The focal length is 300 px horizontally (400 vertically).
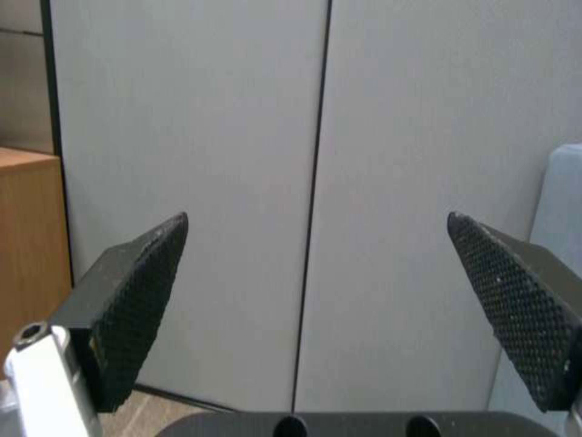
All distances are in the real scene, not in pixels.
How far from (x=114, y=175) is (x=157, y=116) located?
5.98 inches

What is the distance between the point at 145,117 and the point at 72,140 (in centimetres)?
18.8

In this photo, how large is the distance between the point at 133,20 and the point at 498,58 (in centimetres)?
64.1

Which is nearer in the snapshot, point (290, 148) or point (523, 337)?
point (523, 337)

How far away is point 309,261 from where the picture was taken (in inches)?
23.86

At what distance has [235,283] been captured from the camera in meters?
0.649

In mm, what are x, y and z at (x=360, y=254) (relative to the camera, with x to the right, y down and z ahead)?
(138, 56, 581)

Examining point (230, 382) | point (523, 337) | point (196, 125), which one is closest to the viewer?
point (523, 337)

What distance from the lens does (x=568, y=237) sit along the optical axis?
479mm

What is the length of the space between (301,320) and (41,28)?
0.700 m

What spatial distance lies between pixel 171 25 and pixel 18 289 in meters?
0.501

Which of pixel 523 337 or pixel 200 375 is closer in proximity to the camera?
pixel 523 337

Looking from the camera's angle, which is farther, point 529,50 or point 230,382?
point 230,382

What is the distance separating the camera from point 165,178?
24.39 inches

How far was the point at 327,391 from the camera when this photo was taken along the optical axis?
2.206 ft

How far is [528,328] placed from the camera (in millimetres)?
81

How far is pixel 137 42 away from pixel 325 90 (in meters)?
0.367

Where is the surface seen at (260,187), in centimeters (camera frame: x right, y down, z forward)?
(-5.8, -4.4, 58.7)

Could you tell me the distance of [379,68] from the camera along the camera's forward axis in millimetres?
498

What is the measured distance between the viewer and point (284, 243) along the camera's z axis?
0.606 m

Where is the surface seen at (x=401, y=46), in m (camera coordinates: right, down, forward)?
(0.184, -0.211, 0.485)

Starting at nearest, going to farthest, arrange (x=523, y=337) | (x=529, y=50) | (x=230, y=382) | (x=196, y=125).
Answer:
(x=523, y=337) < (x=529, y=50) < (x=196, y=125) < (x=230, y=382)

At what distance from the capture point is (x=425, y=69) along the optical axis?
19.12 inches
